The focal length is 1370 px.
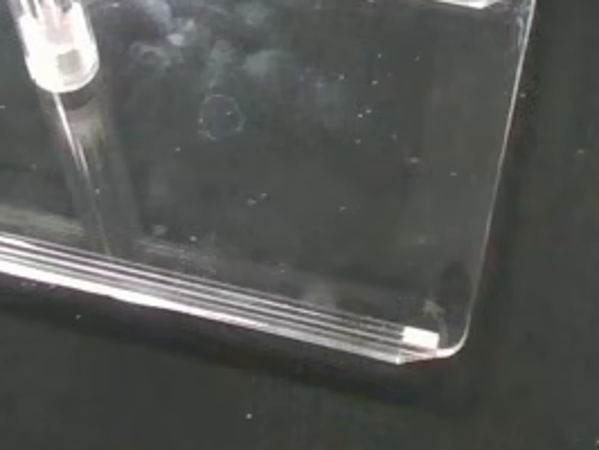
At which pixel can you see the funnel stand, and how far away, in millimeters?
(136, 118), 299 millimeters

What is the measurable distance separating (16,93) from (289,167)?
0.064m

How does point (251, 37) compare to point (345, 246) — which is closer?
point (345, 246)

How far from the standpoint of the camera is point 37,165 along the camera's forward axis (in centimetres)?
29.5

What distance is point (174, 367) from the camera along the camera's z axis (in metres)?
0.276

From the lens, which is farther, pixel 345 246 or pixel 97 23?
pixel 97 23

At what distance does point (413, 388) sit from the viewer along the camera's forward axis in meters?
0.274

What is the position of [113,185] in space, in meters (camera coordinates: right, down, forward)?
(-0.040, -0.008, 0.292)

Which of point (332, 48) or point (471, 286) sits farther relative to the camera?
point (332, 48)

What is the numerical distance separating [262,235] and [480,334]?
4.8 cm

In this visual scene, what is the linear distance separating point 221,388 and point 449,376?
44mm

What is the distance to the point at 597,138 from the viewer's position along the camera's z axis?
0.980 ft

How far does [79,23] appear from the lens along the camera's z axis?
0.285 m

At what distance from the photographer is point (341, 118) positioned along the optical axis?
0.298m

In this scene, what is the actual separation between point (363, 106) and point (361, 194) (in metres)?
0.021

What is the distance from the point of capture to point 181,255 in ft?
0.934

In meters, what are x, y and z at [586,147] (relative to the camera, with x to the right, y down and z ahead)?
(0.060, -0.017, 0.298)

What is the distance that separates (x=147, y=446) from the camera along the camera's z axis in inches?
10.59
